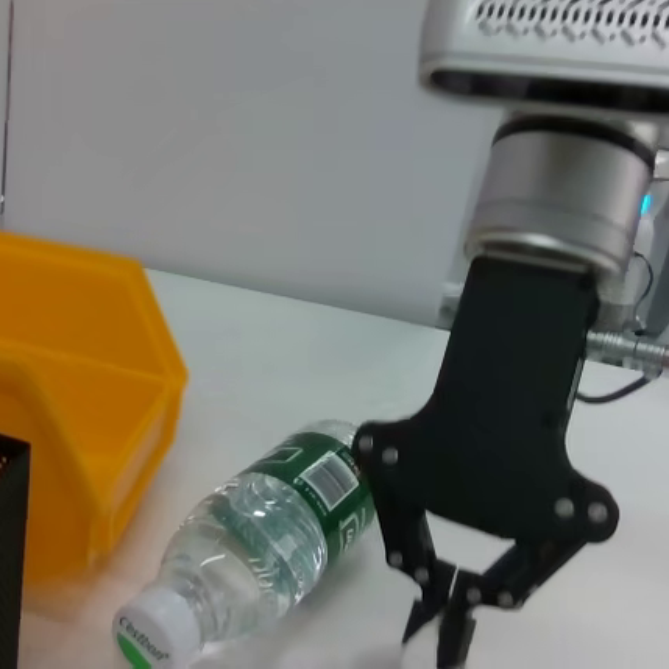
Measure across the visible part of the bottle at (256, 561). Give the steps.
Actual size ≈ 5.8 cm
Endpoints: (205, 499), (293, 607)
Size in pixels = √((293 − 205)² + (607 − 499)²) = 139 px
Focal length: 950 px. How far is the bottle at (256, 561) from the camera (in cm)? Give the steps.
Distance from the camera = focal length × actual size / size in pixels = 950 × 5.8 / 139 = 39.6 cm
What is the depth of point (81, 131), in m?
0.815
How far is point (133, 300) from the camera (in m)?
0.494
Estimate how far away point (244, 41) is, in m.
0.761
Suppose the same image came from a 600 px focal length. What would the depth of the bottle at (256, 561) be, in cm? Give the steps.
Distance from the camera = focal length × actual size / size in pixels = 600 × 5.8 / 139 = 25.0 cm
